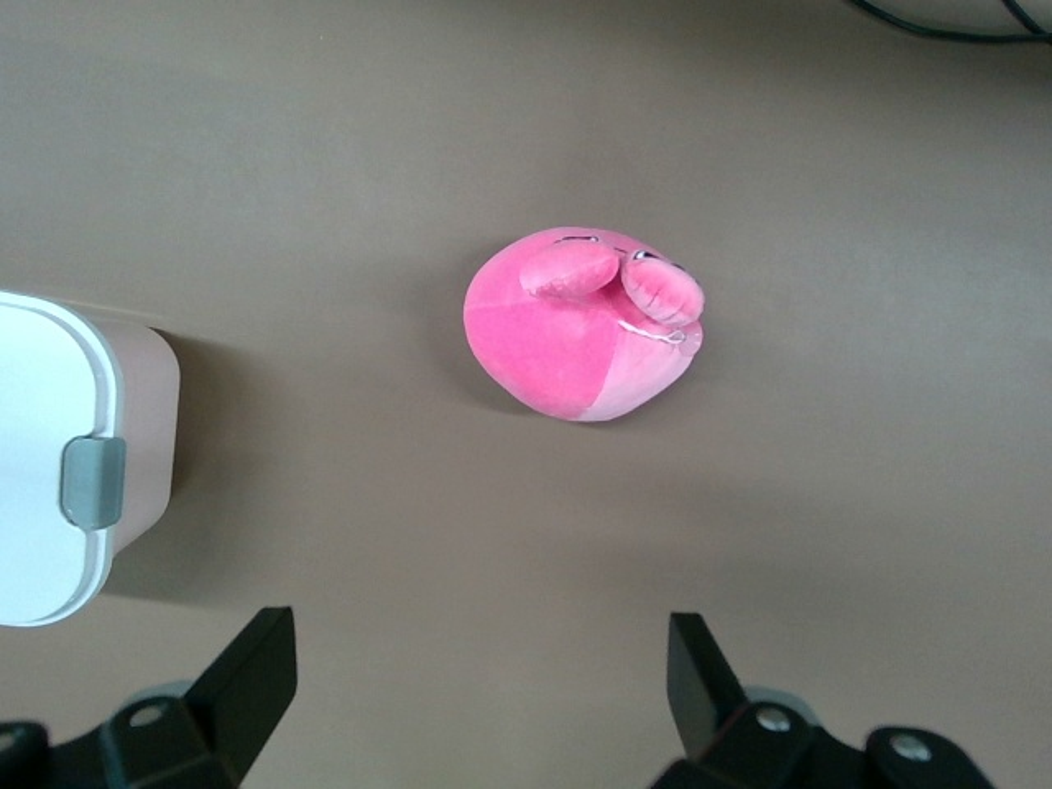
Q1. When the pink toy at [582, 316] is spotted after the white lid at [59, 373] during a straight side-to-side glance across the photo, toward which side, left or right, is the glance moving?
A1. right

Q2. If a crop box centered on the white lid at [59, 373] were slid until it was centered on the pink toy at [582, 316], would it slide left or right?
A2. right

